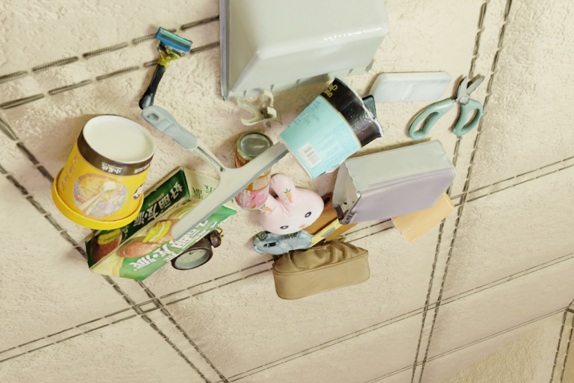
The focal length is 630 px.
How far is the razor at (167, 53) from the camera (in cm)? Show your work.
Edges: (176, 34), (141, 109)
Physical span parallel to the image plane ≈ 10.3 cm
Apparent span = √((176 − 141)² + (109 − 34)²) = 83 px
Distance from the camera = focal length × physical span ÷ apparent span = 630 × 10.3 ÷ 83 = 78.2 cm
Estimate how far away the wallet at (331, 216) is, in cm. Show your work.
Edges: (304, 229), (355, 224)
Physical span parallel to the image plane ≈ 10.3 cm
Apparent span = √((355 − 304)² + (229 − 224)²) = 51 px
Distance from the camera = focal length × physical span ÷ apparent span = 630 × 10.3 ÷ 51 = 127.2 cm
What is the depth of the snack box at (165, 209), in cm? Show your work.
Edges: (94, 272), (216, 179)
Physical span parallel to the image plane ≈ 25.2 cm
Apparent span = √((216 − 94)² + (272 − 179)²) = 153 px
Distance from the camera = focal length × physical span ÷ apparent span = 630 × 25.2 ÷ 153 = 103.8 cm
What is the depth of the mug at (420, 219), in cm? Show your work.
Edges: (399, 231), (454, 205)
Physical span parallel to the image plane ≈ 13.1 cm
Apparent span = √((454 − 399)² + (231 − 205)²) = 61 px
Distance from the camera = focal length × physical span ÷ apparent span = 630 × 13.1 ÷ 61 = 135.3 cm
